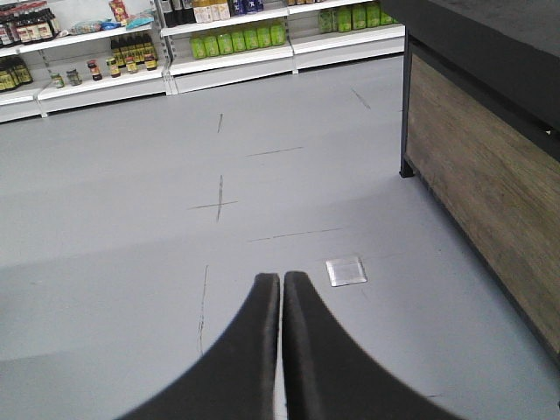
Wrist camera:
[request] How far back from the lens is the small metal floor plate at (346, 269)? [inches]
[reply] Depth: 56.4 inches.
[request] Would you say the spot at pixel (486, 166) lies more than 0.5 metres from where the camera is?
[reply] Yes.
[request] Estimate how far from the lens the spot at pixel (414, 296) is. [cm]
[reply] Maybe 130.2 centimetres.
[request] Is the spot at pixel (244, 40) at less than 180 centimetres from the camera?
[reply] No.
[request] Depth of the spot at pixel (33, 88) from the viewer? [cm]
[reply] The depth is 329.8 centimetres.
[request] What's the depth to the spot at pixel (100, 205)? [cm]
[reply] I'd say 201.8 centimetres.
